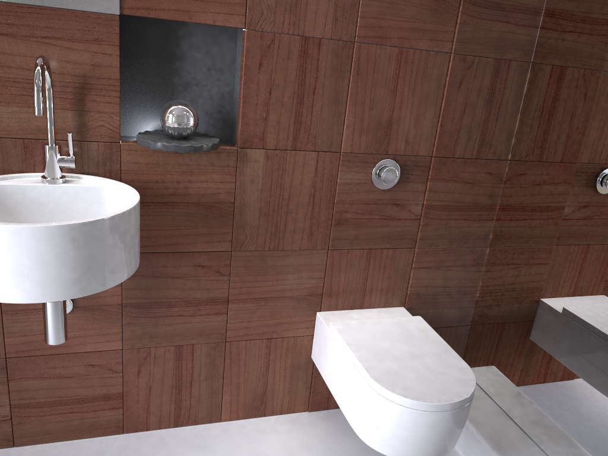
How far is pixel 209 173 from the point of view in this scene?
59.1 inches

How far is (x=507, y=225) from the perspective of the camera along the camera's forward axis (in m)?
1.79

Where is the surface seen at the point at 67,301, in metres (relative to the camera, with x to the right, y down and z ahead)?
(-0.67, 0.21, 1.49)

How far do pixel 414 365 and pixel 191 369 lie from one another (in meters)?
0.71

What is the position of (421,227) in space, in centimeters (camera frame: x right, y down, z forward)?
(40, 0, 177)

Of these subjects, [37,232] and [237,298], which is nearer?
[37,232]

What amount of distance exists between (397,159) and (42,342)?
119 centimetres

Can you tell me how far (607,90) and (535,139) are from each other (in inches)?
11.0

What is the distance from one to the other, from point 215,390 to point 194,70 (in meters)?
1.02

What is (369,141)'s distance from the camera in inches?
63.5

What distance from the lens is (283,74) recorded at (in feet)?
4.82

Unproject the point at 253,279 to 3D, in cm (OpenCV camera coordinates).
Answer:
(-16, 16, 166)

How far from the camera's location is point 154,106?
1505 millimetres

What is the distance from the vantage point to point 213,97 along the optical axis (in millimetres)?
1545

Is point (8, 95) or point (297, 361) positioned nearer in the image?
point (8, 95)

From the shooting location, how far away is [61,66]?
130 cm

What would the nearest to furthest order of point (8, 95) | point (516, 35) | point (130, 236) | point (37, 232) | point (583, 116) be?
point (37, 232) → point (130, 236) → point (8, 95) → point (583, 116) → point (516, 35)

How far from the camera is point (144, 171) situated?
1.45 meters

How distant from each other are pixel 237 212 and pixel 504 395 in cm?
111

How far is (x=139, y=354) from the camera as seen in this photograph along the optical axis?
5.34 feet

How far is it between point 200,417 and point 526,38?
5.31ft

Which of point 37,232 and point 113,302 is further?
point 113,302

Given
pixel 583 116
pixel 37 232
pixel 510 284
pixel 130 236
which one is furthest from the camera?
pixel 510 284
